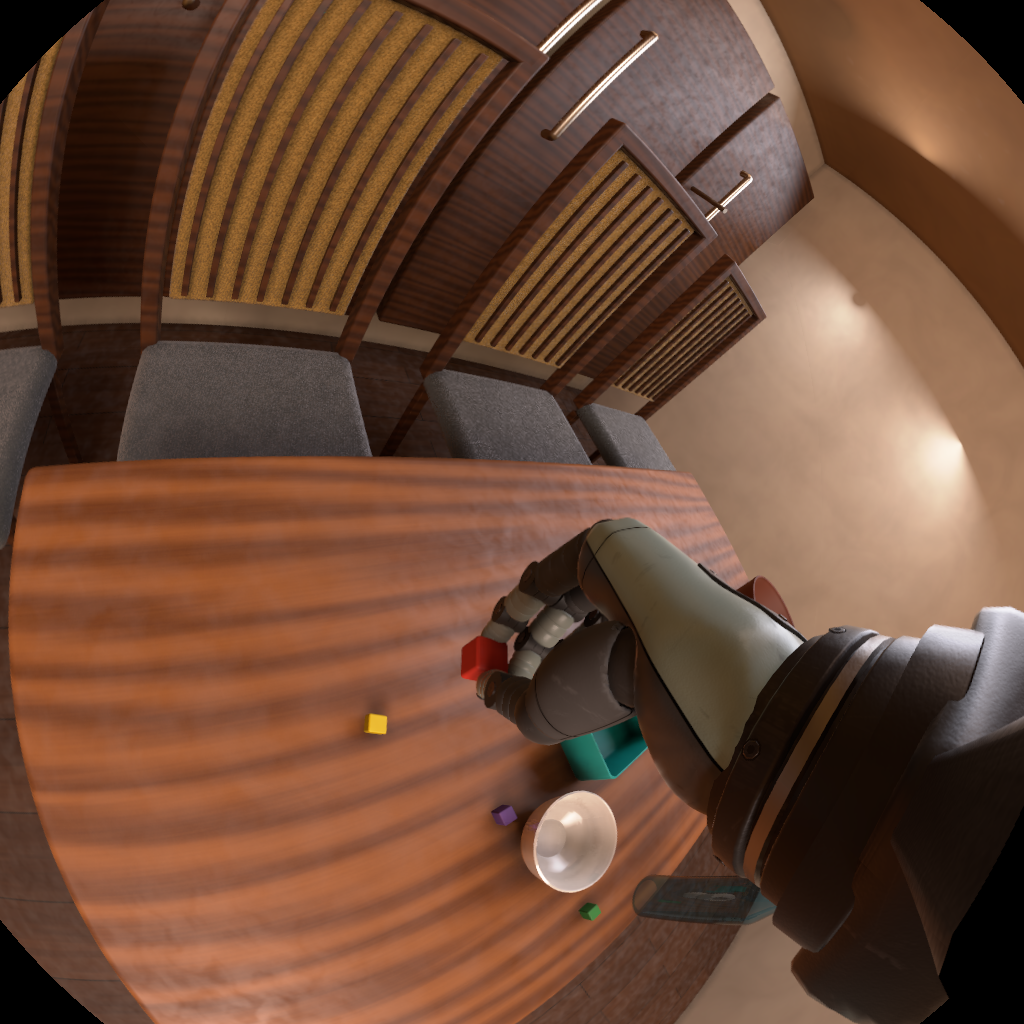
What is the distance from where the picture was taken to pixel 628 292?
1.086 metres

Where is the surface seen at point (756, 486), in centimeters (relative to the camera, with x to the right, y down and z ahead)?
(146.8, -15.3, 205.4)

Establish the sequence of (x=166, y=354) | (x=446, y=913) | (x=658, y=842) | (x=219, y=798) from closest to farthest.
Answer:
(x=219, y=798)
(x=446, y=913)
(x=658, y=842)
(x=166, y=354)

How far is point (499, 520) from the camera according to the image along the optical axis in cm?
57.1

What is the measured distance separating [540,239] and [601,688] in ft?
3.408

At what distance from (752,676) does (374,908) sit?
396 mm

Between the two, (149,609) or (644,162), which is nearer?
(149,609)

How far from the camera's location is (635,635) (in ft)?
0.294

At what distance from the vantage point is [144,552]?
0.259 meters

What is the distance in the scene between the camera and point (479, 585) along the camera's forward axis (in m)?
0.489

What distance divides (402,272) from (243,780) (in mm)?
1621

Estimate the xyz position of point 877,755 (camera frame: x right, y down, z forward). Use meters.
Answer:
(0.048, 0.032, 0.028)

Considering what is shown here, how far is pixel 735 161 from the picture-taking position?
3.698 feet

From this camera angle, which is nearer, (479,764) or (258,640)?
(258,640)

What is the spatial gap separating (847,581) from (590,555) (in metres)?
2.435

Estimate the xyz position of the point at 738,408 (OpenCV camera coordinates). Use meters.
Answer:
(1.392, -0.636, 2.095)

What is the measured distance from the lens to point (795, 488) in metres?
1.872

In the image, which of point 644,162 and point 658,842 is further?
point 644,162

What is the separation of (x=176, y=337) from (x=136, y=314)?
0.808 ft

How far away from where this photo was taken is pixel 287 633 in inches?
12.60

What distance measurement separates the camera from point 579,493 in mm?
735

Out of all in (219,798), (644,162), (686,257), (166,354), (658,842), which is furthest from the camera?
(686,257)

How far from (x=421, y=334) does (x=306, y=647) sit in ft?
6.237
